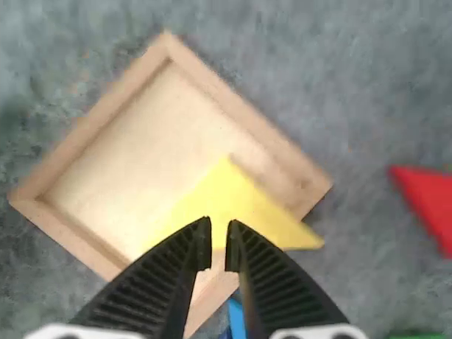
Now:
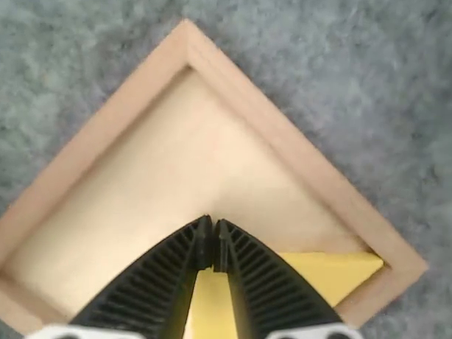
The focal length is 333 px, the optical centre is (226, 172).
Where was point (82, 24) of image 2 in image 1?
[104, 39]
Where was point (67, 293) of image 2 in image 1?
[87, 211]
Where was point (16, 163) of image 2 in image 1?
[58, 123]
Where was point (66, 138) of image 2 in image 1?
[91, 107]
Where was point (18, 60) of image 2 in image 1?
[64, 60]
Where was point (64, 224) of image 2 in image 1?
[87, 163]
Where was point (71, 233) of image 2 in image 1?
[91, 169]
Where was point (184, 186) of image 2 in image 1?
[165, 136]
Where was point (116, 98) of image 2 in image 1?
[123, 80]
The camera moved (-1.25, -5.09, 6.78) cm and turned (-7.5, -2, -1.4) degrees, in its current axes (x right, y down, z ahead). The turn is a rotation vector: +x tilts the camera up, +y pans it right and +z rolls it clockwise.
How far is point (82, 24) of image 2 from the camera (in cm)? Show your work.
Same point in image 1: (104, 39)
Lens distortion: small
Corrected for the turn = (104, 39) rotated by (7.5, 2, 1.4) degrees = (114, -16)
Shift in y = -16 - 24 = -40 px
Pixels from centre = -16 - 172 = -188 px
Depth = (focal length · move down - pixels from centre · move ahead) / shift = (333 · (-5.09) - (-188) · 6.78) / (-40) = (-1694.97 - (-1274.64)) / (-40) = -420.33 / (-40) = 10.5 cm
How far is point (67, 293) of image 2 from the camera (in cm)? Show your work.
Same point in image 1: (87, 211)
Lens distortion: small
Corrected for the turn = (87, 211) rotated by (7.5, 2, 1.4) degrees = (101, 164)
Shift in y = 164 - 293 = -129 px
Pixels from centre = 164 - 172 = -8 px
Depth = (focal length · move down - pixels from centre · move ahead) / shift = (333 · (-5.09) - (-8) · 6.78) / (-129) = (-1694.97 - (-54.24)) / (-129) = -1640.73 / (-129) = 12.7 cm
